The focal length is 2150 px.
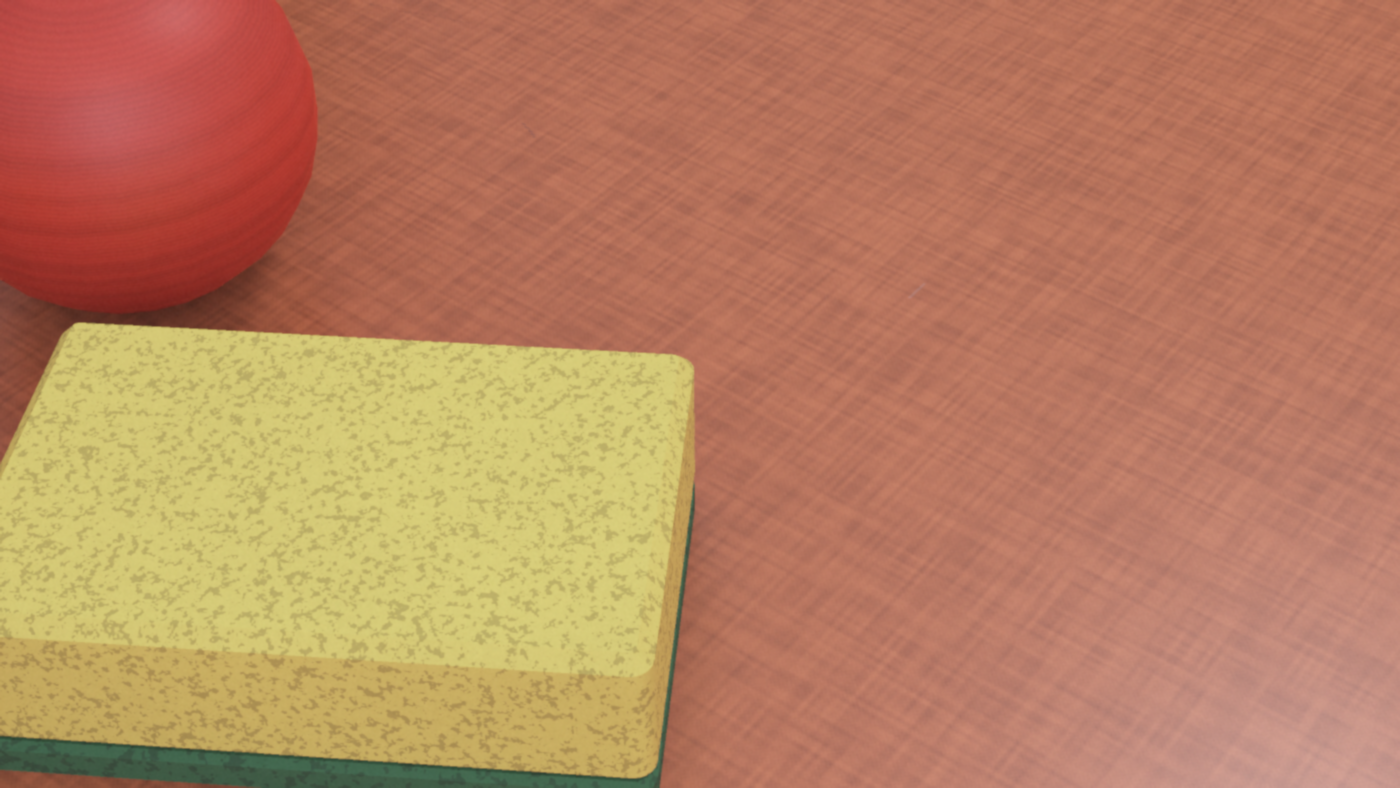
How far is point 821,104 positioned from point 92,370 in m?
0.147

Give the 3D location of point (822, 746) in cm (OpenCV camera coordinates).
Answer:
(1.6, 4.5, 27.3)

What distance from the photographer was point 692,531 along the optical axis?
302 mm

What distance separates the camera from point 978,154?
36.8 cm

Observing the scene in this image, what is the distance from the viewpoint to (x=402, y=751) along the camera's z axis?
0.260m

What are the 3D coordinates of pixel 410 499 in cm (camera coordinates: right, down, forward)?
(-3.6, 1.3, 26.6)

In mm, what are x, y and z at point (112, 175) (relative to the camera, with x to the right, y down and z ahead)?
(-82, -31, 301)

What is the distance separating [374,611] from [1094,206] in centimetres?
15.8

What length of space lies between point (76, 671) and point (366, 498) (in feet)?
0.131

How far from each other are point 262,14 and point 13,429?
0.072m

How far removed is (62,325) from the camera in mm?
336

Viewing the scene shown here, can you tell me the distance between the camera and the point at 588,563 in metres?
0.258

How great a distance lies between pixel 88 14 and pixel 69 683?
0.099 meters

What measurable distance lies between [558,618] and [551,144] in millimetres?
138

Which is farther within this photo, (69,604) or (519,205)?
(519,205)

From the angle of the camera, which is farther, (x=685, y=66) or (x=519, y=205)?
(x=685, y=66)

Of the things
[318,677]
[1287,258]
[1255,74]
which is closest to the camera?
[318,677]

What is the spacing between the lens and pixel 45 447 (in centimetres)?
27.3

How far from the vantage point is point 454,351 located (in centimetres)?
28.7

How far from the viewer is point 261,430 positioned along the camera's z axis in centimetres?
27.5

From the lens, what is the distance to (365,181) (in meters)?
0.363

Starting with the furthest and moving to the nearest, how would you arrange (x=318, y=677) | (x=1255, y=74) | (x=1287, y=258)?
(x=1255, y=74)
(x=1287, y=258)
(x=318, y=677)
